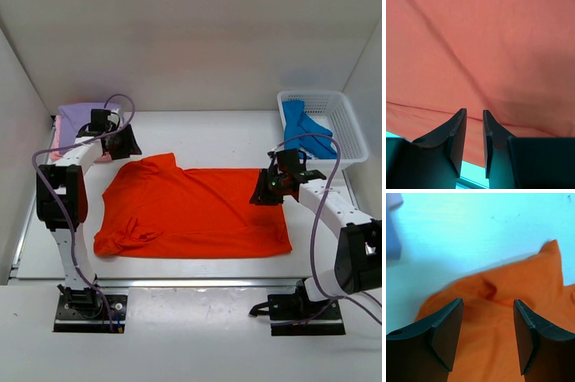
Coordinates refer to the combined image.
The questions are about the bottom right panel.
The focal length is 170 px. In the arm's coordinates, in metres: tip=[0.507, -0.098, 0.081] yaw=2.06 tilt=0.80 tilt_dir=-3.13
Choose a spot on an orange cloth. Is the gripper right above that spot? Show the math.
Orange cloth: at (501, 325)
Where the gripper would land: (469, 290)
Error right in the image ~ 0.048 m
Error up in the image ~ -0.057 m
Image right, in the arm's axes = (cos(yaw), sin(yaw)) = (cos(2.06), sin(2.06)) = (-0.470, 0.883)
Image up, in the arm's axes = (-sin(yaw), cos(yaw)) = (-0.883, -0.470)
Move = error right * image right + error up * image up = 0.048 * (-0.470, 0.883) + (-0.057) * (-0.883, -0.470) = (0.028, 0.069) m
Goal = tip + move = (0.507, -0.098) + (0.028, 0.069) = (0.535, -0.029) m
Length of the move = sqrt(0.028**2 + 0.069**2) = 0.074 m
Lined up (within 0.02 m)? 0.074 >= 0.02, so no
